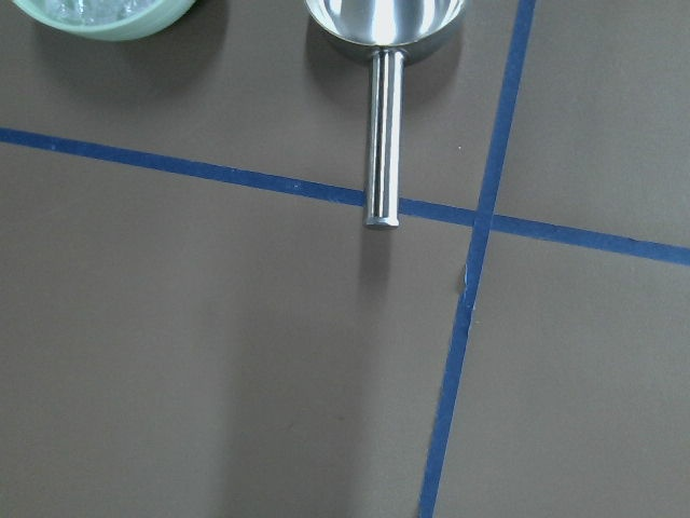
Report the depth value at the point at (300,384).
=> 315 mm
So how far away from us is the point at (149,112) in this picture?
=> 327 mm
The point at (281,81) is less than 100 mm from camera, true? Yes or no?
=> no
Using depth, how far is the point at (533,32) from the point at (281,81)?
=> 156 mm
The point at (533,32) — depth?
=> 300 mm
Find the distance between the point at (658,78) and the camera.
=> 292 mm
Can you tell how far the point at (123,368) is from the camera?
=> 328 mm
